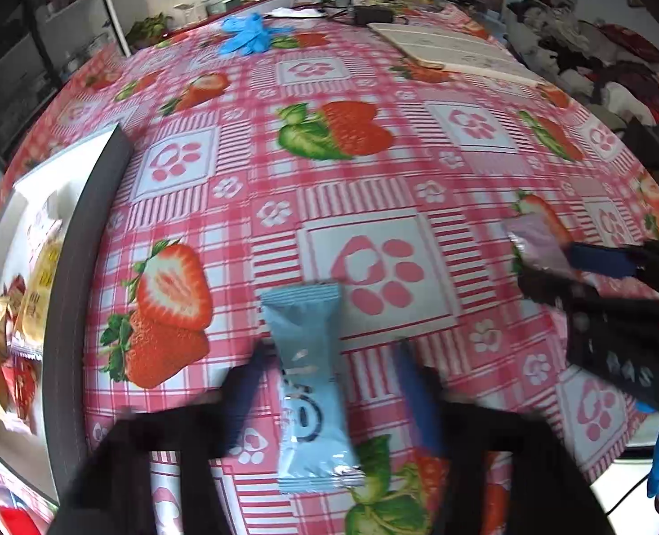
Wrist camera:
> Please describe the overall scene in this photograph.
A table is covered with a red and white checked cloth printed with strawberries, flowers and paw-like shapes. A light blue packet lies between the dark jaws of a gripper, while an open box of wrapped items sits to the left and another dark gripper appears on the right. Blue gloves and a pale board rest toward the far side of the table, and a pile of fabric is visible in the background.
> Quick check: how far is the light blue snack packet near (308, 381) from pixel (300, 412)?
Just about 0.013 meters.
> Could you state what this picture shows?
The picture shows a robotic gripper positioned around a light blue packet on a table covered with a strawberry-patterned cloth.
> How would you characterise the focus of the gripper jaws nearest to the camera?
The nearest gripper jaws appear blurred.
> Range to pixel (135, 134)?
Looks like 0.206 meters.
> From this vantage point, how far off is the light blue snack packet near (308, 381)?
The camera is 0.104 meters from the light blue snack packet near (308, 381).
